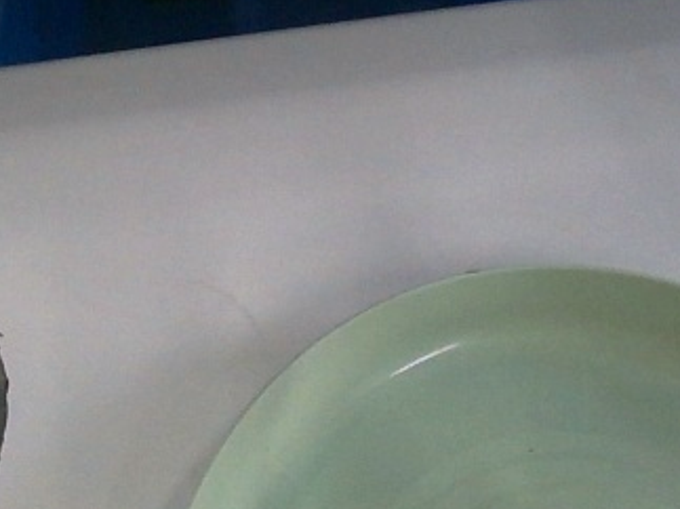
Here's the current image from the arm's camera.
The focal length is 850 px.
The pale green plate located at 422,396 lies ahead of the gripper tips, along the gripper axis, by 77 millimetres.
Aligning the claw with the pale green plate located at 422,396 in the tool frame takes 28 millimetres right and 74 millimetres down.
